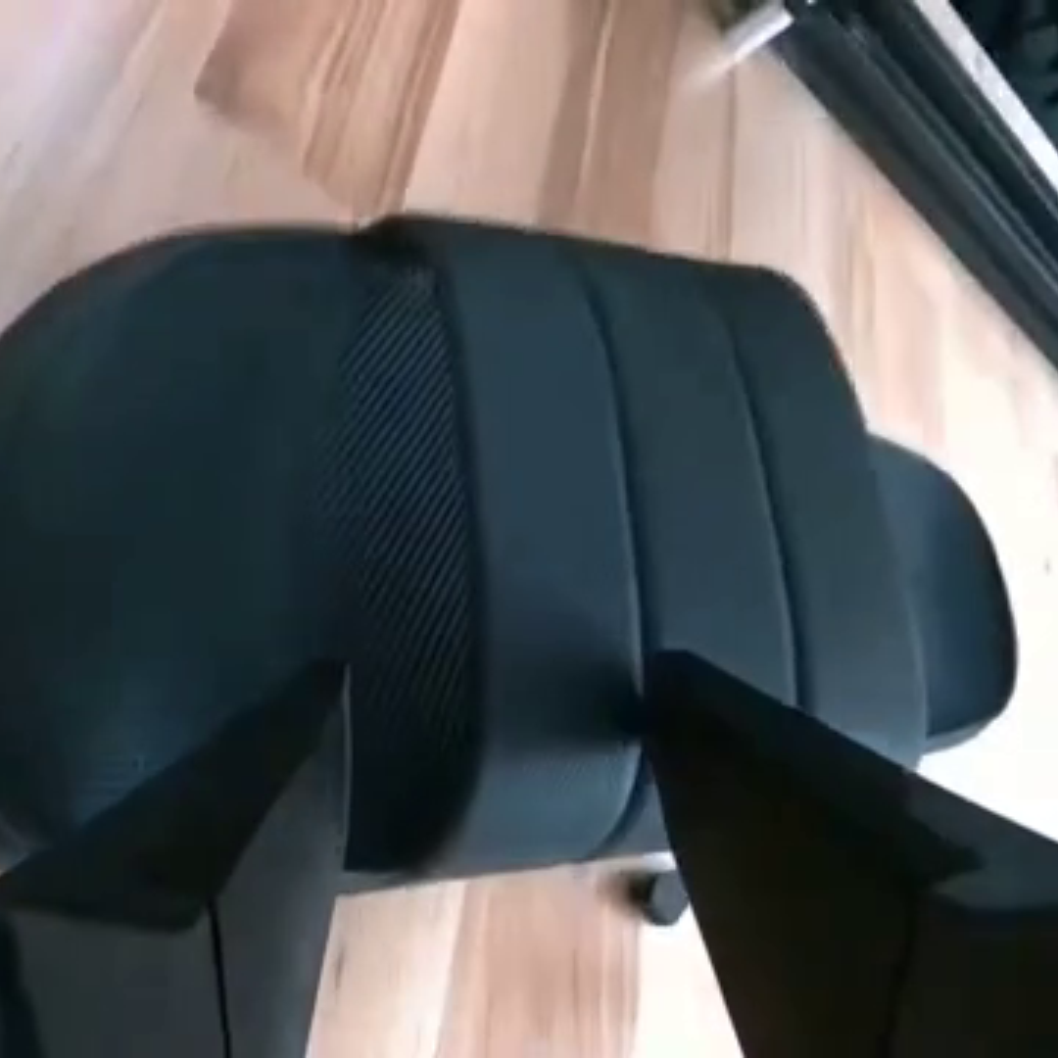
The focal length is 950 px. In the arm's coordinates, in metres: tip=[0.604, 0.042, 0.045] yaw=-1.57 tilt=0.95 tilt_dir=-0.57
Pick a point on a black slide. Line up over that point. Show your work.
Black slide: at (436, 545)
Going straight down, the gripper lands at: (511, 692)
Offset right in the image ~ -0.014 m
Offset up in the image ~ 0.014 m
Image right, in the arm's axes = (cos(yaw), sin(yaw)) = (cos(-1.57), sin(-1.57)) = (0.001, -1.000)
Image up, in the arm's axes = (-sin(yaw), cos(yaw)) = (1.000, 0.001)
Move = offset right * image right + offset up * image up = -0.014 * (0.001, -1.000) + 0.014 * (1.000, 0.001) = (0.014, 0.014) m
Target = tip + move = (0.604, 0.042) + (0.014, 0.014) = (0.618, 0.056) m
Length of the move = sqrt(0.014**2 + 0.014**2) = 0.01980 m
Lined up to begin with (within 0.02 m)? 0.01980 < 0.02, so yes
